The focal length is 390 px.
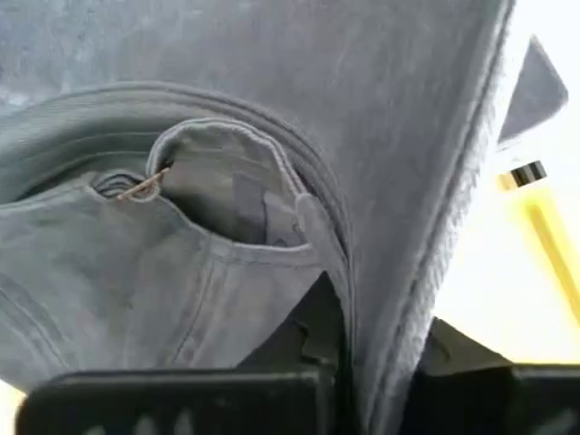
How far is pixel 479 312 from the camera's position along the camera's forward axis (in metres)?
0.343

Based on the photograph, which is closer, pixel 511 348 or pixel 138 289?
pixel 138 289

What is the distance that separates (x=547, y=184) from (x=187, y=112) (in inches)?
13.93

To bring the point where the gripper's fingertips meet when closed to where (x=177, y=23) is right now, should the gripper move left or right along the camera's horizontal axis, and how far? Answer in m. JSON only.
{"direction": "left", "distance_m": 0.057}

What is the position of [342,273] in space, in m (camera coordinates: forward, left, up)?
(0.091, -0.012, -0.013)

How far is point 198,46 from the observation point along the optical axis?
0.136 m

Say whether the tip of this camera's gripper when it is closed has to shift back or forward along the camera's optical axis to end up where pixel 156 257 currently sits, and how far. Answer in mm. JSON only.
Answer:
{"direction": "forward", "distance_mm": 48}

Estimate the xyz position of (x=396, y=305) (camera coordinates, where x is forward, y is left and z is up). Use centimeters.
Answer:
(6.5, -1.8, -1.5)

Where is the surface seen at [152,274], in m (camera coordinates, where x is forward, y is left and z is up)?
(0.157, 0.053, -0.023)

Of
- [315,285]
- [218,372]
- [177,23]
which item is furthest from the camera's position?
[177,23]

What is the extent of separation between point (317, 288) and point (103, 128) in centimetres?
10.0

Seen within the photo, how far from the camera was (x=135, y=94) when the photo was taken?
13.9cm

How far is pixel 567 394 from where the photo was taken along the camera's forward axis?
34 millimetres

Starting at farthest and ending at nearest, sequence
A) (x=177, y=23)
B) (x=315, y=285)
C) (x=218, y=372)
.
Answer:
(x=177, y=23)
(x=315, y=285)
(x=218, y=372)

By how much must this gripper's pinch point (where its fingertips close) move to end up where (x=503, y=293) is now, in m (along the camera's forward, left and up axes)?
(0.237, -0.178, -0.050)

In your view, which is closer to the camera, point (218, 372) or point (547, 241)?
point (218, 372)

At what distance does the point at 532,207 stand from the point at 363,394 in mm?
358

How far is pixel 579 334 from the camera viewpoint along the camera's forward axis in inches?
13.08

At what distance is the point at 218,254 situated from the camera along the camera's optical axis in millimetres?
149

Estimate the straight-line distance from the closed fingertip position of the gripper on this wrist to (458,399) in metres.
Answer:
0.064

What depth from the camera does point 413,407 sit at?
0.059m

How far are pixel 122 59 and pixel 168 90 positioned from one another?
0.065ft

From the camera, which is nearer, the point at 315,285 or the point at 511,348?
the point at 315,285

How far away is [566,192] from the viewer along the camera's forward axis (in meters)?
0.357

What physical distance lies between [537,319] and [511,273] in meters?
0.046

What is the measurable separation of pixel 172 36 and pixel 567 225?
36.5 cm

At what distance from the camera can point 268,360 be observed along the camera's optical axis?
60mm
